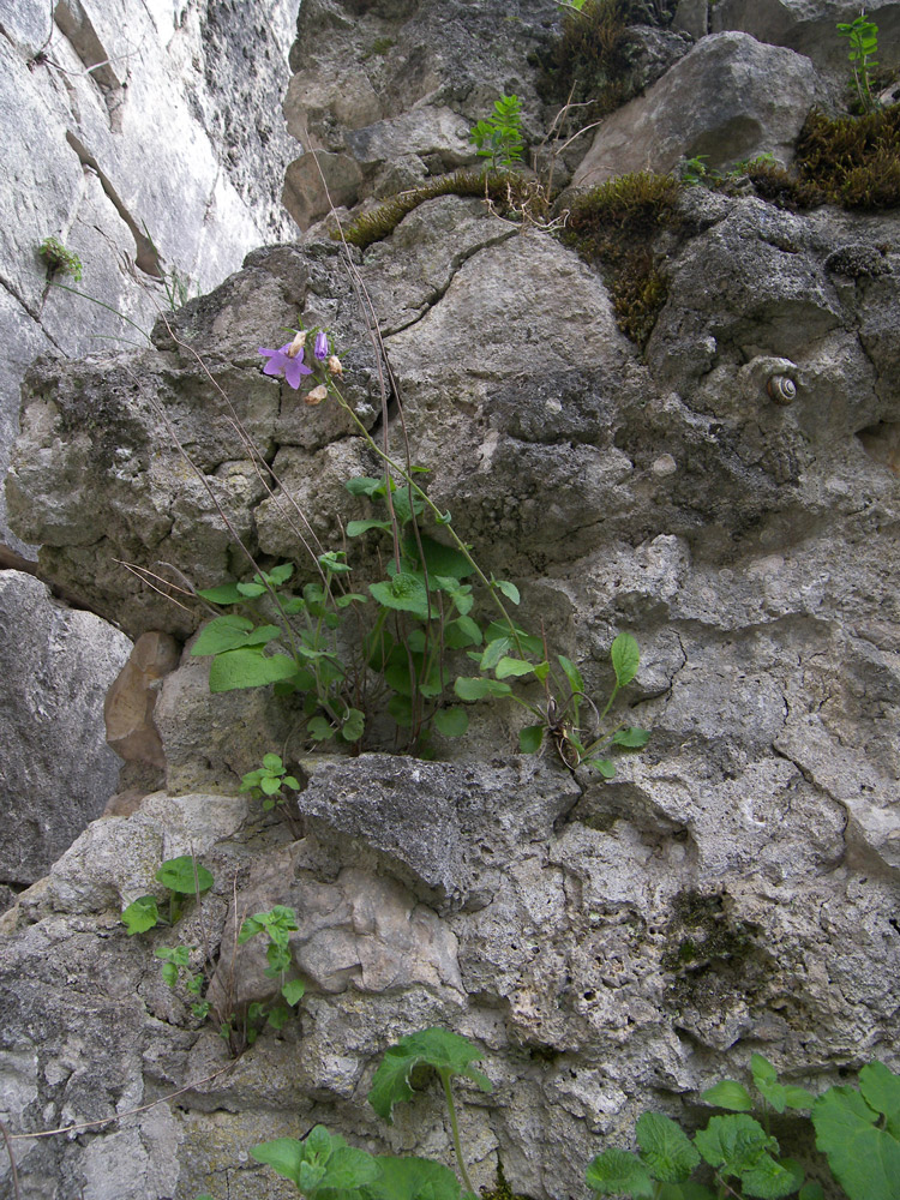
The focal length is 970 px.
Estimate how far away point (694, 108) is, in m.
0.627
